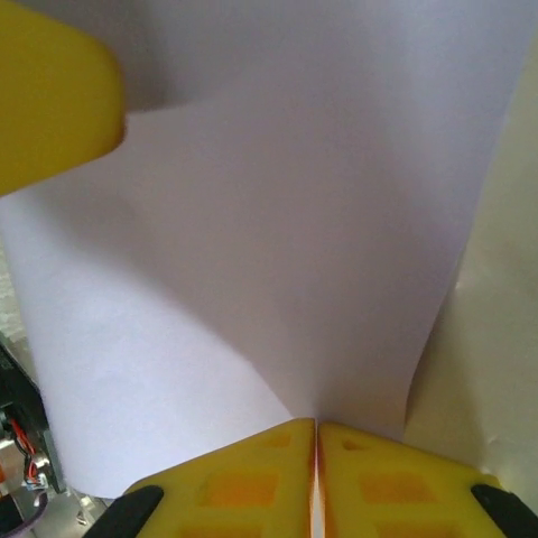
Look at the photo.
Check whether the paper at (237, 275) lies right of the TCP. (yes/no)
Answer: No.
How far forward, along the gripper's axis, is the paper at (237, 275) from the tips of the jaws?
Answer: 1 cm.
